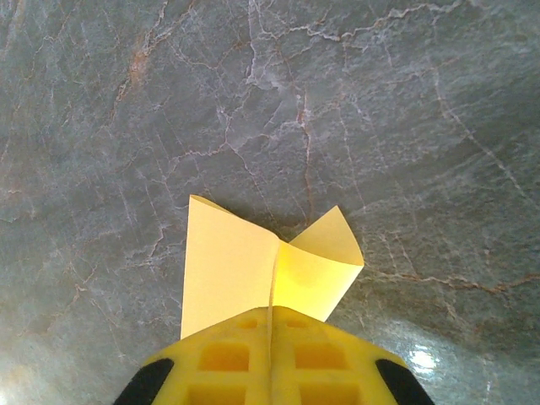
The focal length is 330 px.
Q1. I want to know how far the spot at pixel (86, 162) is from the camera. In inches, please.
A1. 7.1 inches.

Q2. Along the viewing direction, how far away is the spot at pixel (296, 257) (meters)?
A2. 0.108 meters.

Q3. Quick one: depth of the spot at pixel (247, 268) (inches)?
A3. 4.8 inches.

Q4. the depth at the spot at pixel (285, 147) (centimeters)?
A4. 10.8 centimeters.

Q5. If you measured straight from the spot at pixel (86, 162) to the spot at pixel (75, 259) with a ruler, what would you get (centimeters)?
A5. 6.9 centimeters.

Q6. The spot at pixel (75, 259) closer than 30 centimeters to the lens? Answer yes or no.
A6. Yes.

